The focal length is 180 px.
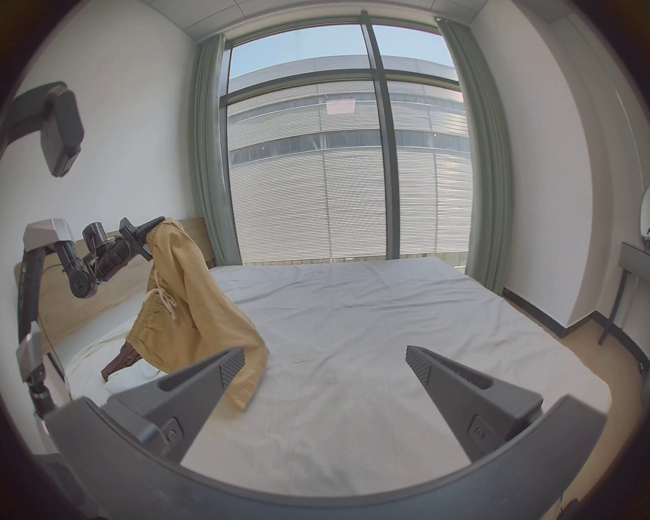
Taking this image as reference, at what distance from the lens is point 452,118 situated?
1.032m

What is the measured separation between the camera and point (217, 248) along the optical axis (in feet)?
4.757

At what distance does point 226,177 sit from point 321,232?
101.9 centimetres

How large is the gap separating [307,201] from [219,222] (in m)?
0.787

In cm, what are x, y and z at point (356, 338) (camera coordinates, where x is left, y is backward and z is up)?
(-10.6, -54.5, -25.6)

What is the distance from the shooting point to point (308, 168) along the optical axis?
53.53 inches

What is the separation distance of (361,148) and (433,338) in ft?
4.658

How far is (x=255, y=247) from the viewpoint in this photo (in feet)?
5.134

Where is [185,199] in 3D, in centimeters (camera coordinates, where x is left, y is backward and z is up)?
(122.4, -124.2, 52.9)

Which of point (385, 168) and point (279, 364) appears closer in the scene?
point (279, 364)

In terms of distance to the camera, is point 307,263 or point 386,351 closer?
point 386,351

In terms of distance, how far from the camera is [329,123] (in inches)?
49.03

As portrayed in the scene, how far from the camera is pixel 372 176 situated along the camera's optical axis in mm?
1342

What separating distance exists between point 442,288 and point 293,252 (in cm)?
117.7

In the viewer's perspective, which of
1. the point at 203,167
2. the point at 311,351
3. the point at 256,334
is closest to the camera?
the point at 256,334

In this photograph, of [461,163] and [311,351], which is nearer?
[311,351]

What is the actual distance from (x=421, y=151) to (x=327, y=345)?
1.509 meters

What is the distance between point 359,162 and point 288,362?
4.739 ft

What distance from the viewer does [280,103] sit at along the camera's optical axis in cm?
121.9

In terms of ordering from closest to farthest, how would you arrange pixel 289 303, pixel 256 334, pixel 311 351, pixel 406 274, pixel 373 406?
pixel 373 406
pixel 256 334
pixel 311 351
pixel 289 303
pixel 406 274

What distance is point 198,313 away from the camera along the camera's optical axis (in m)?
0.325

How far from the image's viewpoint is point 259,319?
693mm

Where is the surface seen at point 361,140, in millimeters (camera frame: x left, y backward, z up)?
(-300, -1266, 991)
